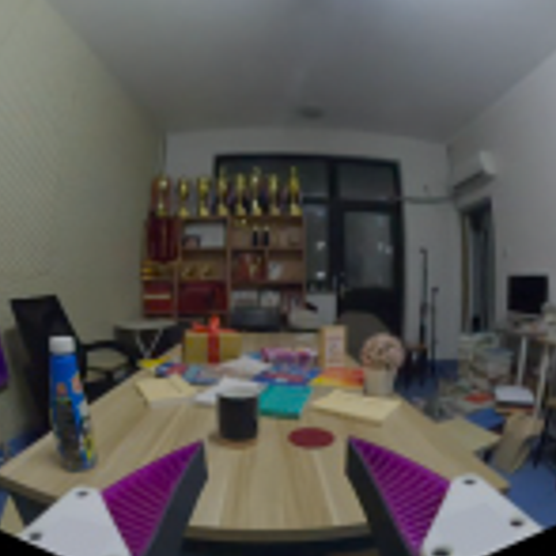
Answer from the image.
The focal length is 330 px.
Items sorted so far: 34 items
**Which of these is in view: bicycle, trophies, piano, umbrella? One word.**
Trophies

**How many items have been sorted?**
34 items

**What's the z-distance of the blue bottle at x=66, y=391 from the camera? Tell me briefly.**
Approximately 0.38m.

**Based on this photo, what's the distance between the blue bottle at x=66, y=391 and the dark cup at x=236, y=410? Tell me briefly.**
0.29m or so.

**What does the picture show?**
A gripper with purple-lined fingers faces a wooden table holding a bottle, a dark cup and papers, in a cluttered room with trophies on a shelf.

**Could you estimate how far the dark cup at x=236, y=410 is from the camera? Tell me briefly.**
I'd estimate 0.54m.

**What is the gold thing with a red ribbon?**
It is a gift box.

